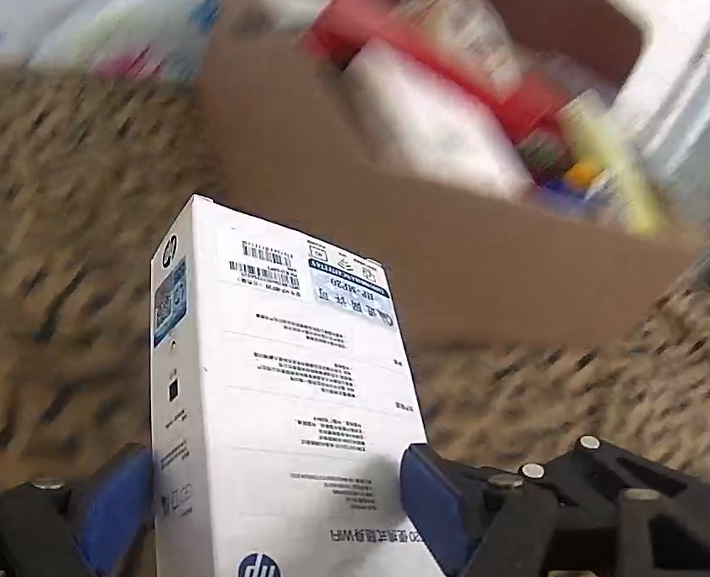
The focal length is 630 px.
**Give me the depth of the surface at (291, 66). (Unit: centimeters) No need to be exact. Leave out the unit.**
31

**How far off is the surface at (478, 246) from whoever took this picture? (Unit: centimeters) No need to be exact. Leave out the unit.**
31

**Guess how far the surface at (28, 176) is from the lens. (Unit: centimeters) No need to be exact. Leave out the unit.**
30

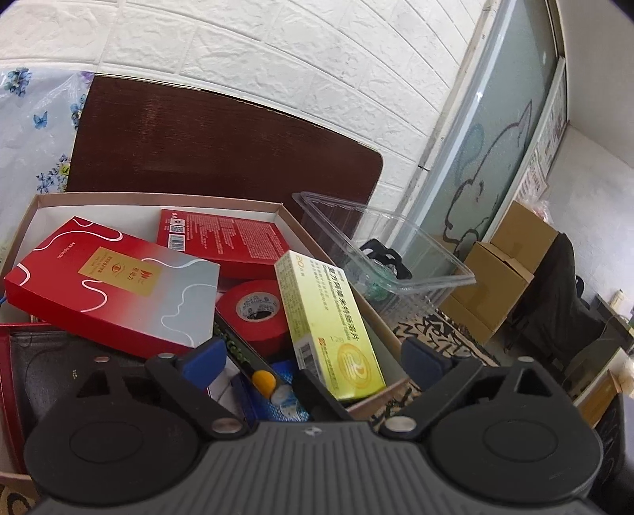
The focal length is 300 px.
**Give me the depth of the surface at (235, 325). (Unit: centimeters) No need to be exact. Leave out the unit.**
22

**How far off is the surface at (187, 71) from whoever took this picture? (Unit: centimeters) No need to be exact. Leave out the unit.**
27

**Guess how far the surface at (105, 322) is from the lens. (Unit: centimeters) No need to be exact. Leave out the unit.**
12

